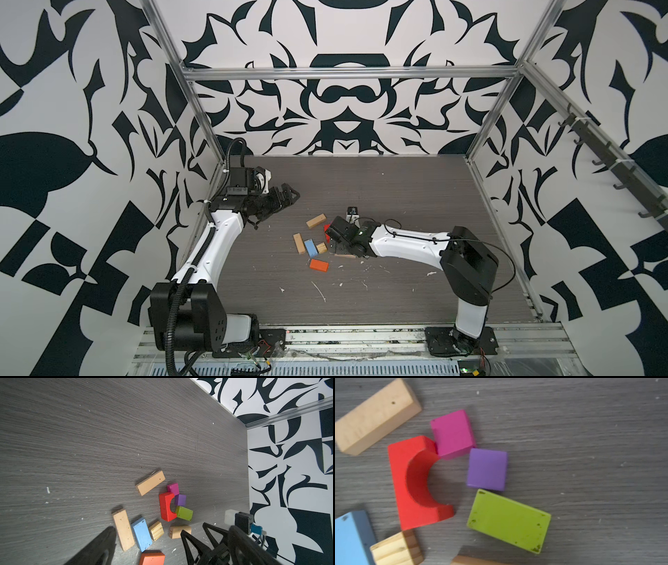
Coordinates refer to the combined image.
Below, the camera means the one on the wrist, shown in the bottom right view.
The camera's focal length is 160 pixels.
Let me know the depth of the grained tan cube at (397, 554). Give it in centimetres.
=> 13.3 centimetres
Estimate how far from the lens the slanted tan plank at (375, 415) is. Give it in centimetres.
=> 14.1 centimetres
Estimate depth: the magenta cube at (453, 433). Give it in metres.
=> 0.133 metres
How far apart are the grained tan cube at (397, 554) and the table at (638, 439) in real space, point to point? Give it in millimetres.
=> 216 millimetres
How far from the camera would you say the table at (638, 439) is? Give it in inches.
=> 5.4 inches
